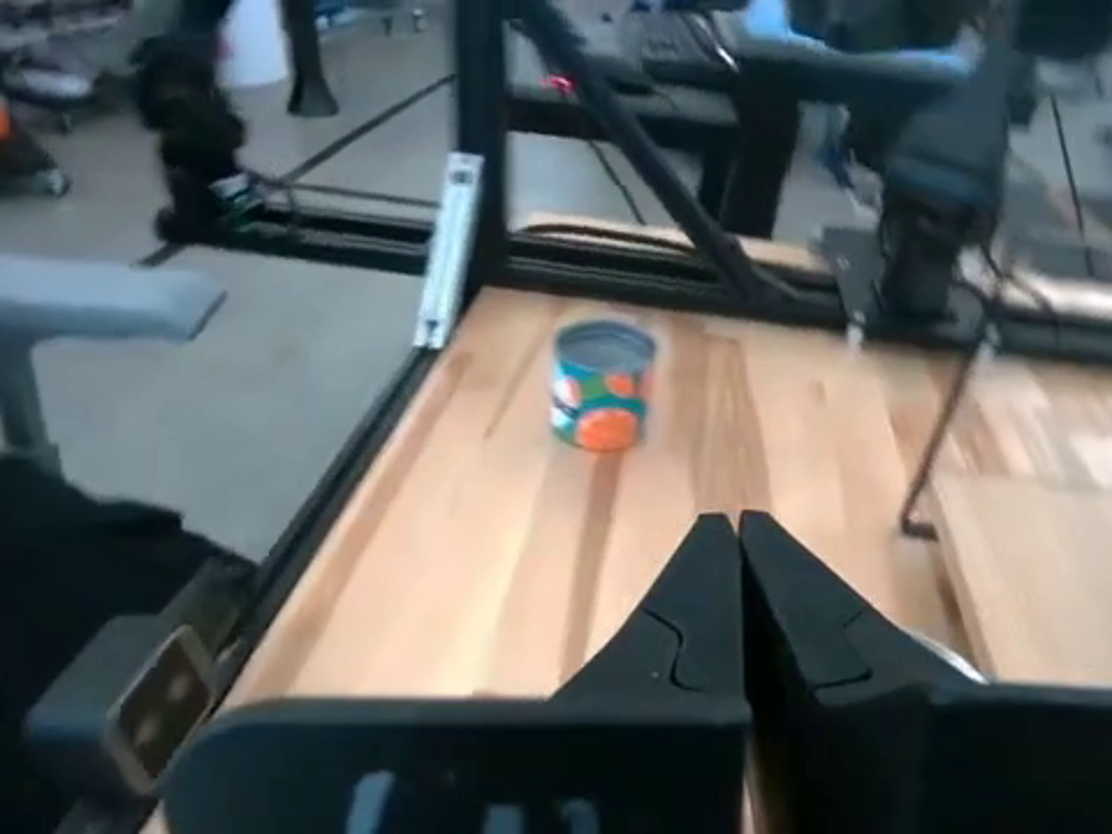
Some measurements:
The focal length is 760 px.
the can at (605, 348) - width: 6 cm
